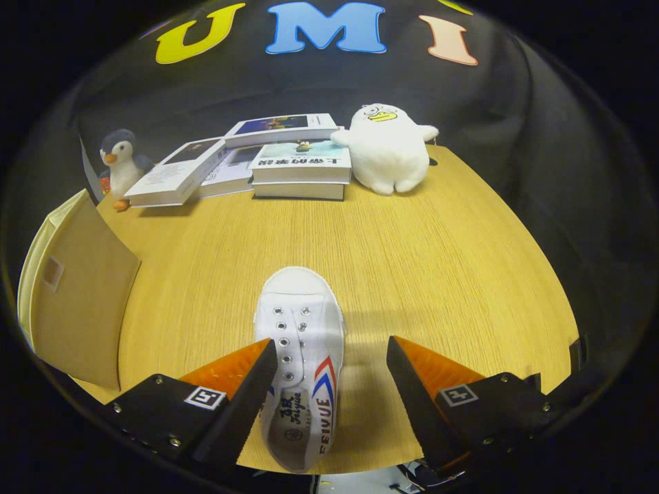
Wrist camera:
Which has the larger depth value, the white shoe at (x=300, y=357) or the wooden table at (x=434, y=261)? the wooden table
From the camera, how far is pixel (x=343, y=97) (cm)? 56.2 centimeters
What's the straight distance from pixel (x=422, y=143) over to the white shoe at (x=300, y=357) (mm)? 413 millimeters
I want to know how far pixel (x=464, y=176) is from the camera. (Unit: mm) 460 millimeters
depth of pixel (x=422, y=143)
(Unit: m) 0.342 meters
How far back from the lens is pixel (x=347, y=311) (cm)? 24.5 centimeters
